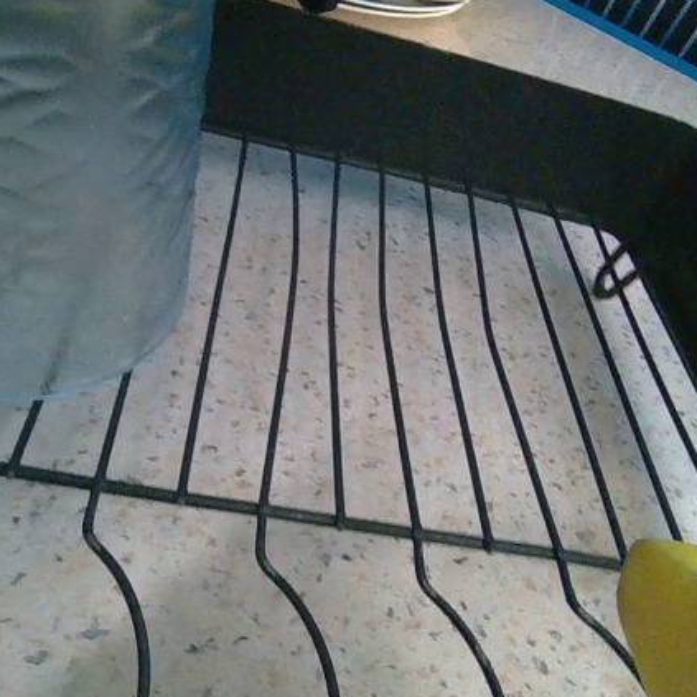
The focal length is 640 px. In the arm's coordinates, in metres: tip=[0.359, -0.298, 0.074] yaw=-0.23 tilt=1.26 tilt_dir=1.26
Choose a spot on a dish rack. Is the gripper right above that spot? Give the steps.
Dish rack: pixel (490, 170)
Spot straight below the gripper: (226, 694)
Offset right in the picture ≈ 0.097 m
Offset up in the picture ≈ 0.212 m
Picture right, in the arm's axes = (cos(yaw), sin(yaw)) = (cos(-0.23), sin(-0.23)) = (0.974, -0.228)
Picture up, in the arm's axes = (-sin(yaw), cos(yaw)) = (0.228, 0.974)
Move = offset right · picture right + offset up · picture up = 0.097 · (0.974, -0.228) + 0.212 · (0.228, 0.974) = (0.143, 0.184) m
Goal = tip + move = (0.359, -0.298) + (0.143, 0.184) = (0.502, -0.114) m
Length of the move = √(0.143² + 0.184²) = 0.233 m
Lined up (within 0.02 m)? 0.233 ≥ 0.02, so no
